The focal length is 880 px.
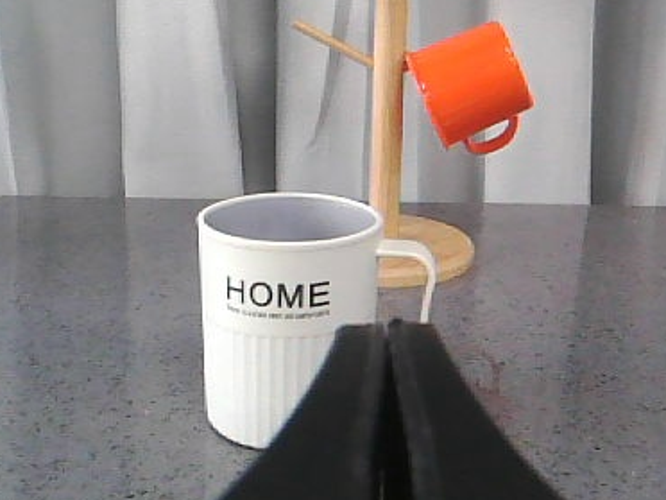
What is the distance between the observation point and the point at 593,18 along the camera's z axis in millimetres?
712

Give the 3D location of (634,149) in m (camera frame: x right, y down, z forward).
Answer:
(0.268, -0.089, 0.768)

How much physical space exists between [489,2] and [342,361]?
0.677m

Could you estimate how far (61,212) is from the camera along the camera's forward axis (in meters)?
0.732

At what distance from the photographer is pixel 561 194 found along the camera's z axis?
771 mm

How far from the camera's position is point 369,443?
0.095 m

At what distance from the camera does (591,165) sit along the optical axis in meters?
0.783

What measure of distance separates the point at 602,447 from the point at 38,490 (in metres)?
0.241

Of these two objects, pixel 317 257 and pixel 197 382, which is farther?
pixel 197 382

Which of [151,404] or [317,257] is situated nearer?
[317,257]

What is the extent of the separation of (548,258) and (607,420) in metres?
0.227

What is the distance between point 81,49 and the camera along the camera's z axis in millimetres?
765

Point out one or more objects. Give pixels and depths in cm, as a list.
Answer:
- cup (290,312): 37.1 cm

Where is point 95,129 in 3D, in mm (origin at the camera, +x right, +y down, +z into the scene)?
(-210, -107, 790)

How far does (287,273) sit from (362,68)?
0.412 m

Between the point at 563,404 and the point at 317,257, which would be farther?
the point at 563,404

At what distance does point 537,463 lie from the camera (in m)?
0.389

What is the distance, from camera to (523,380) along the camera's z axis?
1.511 ft
